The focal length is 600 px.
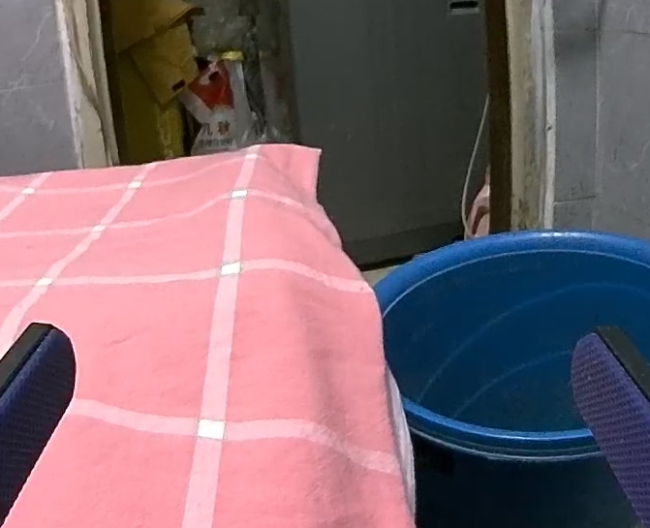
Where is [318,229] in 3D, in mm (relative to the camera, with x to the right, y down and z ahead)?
(-4, -21, 359)

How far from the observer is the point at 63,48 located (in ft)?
2.533

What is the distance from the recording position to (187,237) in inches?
13.85

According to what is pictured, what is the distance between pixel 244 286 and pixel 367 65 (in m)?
1.022

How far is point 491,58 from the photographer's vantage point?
3.272 ft

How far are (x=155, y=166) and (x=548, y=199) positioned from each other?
706 millimetres

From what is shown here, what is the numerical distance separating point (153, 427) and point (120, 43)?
5.389ft

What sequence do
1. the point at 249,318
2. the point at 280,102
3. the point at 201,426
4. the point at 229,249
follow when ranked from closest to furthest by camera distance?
the point at 201,426, the point at 249,318, the point at 229,249, the point at 280,102

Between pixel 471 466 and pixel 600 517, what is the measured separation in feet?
0.350

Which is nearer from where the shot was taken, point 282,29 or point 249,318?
point 249,318

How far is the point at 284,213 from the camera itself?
0.366 meters

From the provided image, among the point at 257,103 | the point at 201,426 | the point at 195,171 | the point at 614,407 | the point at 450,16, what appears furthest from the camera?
the point at 257,103

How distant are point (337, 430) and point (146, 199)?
28.8 centimetres

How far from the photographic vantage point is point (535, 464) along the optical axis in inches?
11.40

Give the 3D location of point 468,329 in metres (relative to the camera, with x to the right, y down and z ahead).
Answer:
(0.127, 0.061, 0.524)

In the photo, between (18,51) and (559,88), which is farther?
(559,88)

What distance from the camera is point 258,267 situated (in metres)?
0.302

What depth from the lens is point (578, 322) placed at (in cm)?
50.3

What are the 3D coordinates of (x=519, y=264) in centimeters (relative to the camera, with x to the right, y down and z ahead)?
(17.0, 0.4, 50.4)

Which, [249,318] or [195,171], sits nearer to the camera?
[249,318]

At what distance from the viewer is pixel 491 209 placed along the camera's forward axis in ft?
3.696

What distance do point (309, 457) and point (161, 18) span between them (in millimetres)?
1660

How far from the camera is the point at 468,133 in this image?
1.312 m
